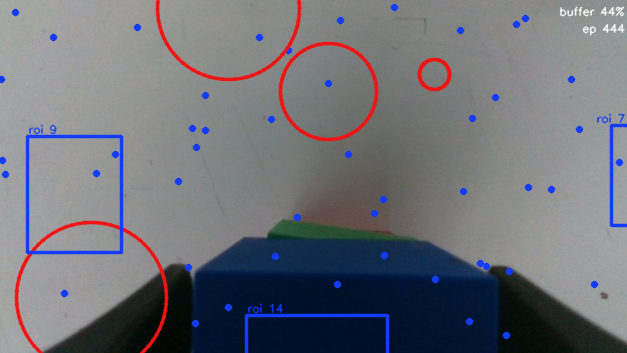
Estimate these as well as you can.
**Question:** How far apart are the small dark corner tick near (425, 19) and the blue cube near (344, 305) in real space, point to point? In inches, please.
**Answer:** Around 7.2 inches

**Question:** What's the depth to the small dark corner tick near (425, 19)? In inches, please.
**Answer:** Around 9.5 inches

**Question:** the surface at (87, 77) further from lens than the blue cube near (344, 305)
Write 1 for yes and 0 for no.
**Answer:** 1

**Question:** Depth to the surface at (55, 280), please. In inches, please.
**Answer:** Around 9.1 inches

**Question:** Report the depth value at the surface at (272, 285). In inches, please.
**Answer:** Around 4.0 inches

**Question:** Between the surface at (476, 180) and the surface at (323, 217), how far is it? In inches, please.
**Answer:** Around 3.1 inches

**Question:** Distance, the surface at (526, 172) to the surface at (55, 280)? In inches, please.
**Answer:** Around 9.3 inches

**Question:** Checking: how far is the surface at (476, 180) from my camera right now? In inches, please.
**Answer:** Around 9.4 inches

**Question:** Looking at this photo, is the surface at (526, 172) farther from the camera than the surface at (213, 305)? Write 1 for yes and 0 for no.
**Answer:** 1

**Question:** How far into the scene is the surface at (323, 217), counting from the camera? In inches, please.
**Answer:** Around 9.3 inches

